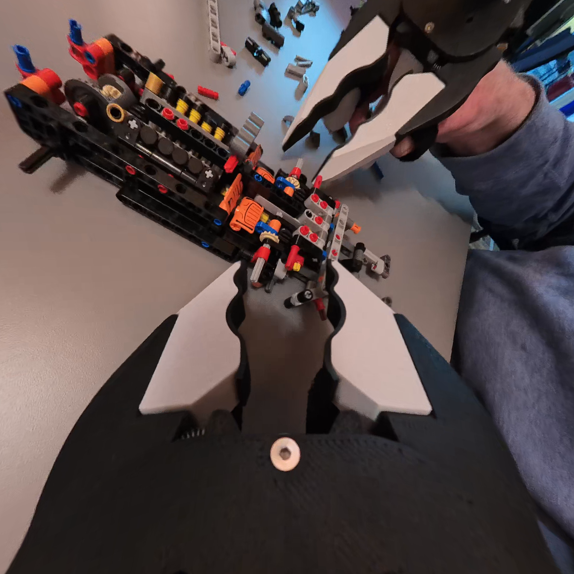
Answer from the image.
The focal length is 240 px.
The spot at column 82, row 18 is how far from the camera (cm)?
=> I'd estimate 15.4 cm.
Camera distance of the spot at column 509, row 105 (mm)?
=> It's roughly 213 mm from the lens.
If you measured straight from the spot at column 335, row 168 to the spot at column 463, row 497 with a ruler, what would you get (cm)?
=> That's roughly 18.9 cm.
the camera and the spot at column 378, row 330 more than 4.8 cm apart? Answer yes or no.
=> Yes.
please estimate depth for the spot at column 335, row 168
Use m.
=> I'd estimate 0.183 m.
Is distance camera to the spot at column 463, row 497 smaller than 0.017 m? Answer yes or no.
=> No.
